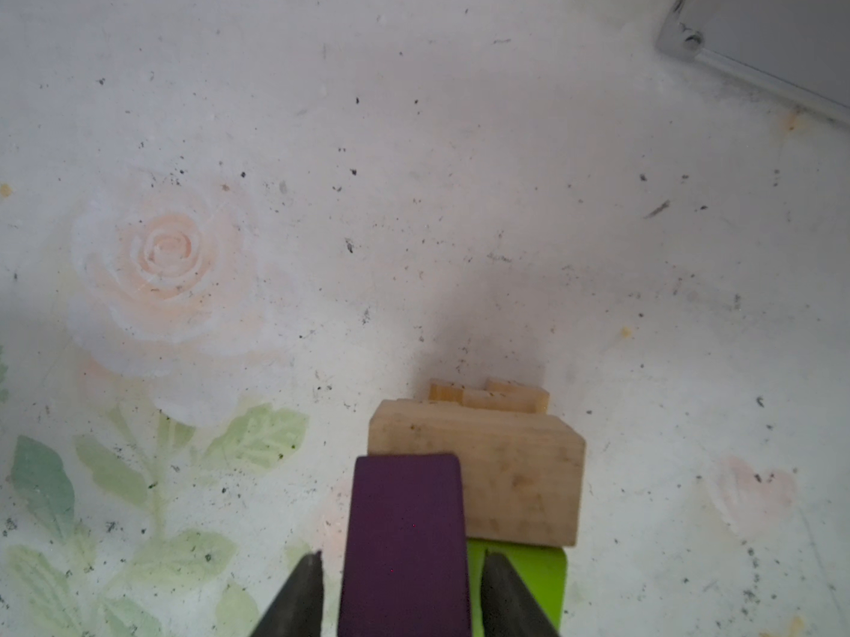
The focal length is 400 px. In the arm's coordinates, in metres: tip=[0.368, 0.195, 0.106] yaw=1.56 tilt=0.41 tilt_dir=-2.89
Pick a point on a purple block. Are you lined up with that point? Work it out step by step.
Purple block: at (407, 569)
Spot straight below the gripper: (398, 577)
Offset right in the picture ≈ 0.003 m
Offset up in the picture ≈ 0.006 m
Picture right, in the arm's axes = (cos(yaw), sin(yaw)) = (cos(1.56), sin(1.56)) = (0.011, 1.000)
Picture up, in the arm's axes = (-sin(yaw), cos(yaw)) = (-1.000, 0.011)
Move = offset right × picture right + offset up × picture up = 0.003 × (0.011, 1.000) + 0.006 × (-1.000, 0.011) = (-0.006, 0.003) m
Goal = tip + move = (0.368, 0.195) + (-0.006, 0.003) = (0.362, 0.198) m
Distance to move = √((-0.006)² + 0.003²) = 0.007 m
Lined up (within 0.02 m)? 0.007 < 0.02, so yes
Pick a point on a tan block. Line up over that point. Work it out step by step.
Tan block: at (519, 454)
Spot straight below the gripper: (398, 577)
Offset right in the picture ≈ 0.031 m
Offset up in the picture ≈ 0.021 m
Picture right, in the arm's axes = (cos(yaw), sin(yaw)) = (cos(1.56), sin(1.56)) = (0.011, 1.000)
Picture up, in the arm's axes = (-sin(yaw), cos(yaw)) = (-1.000, 0.011)
Move = offset right × picture right + offset up × picture up = 0.031 × (0.011, 1.000) + 0.021 × (-1.000, 0.011) = (-0.021, 0.031) m
Goal = tip + move = (0.368, 0.195) + (-0.021, 0.031) = (0.347, 0.226) m
Distance to move = √((-0.021)² + 0.031²) = 0.037 m
Lined up before the move (within 0.02 m)? 0.037 ≥ 0.02, so no
